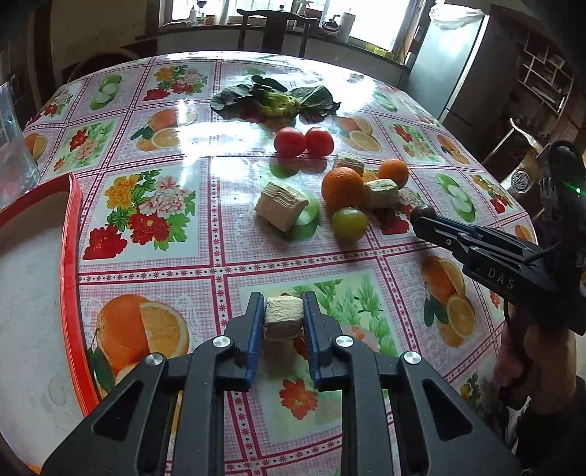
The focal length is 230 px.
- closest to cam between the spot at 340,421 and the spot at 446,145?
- the spot at 340,421
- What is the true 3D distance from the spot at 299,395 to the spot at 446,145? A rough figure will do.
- 487mm
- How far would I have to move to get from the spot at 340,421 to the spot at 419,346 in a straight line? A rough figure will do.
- 80mm
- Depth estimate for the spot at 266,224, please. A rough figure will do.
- 167mm
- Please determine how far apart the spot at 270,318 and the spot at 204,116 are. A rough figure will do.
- 247mm
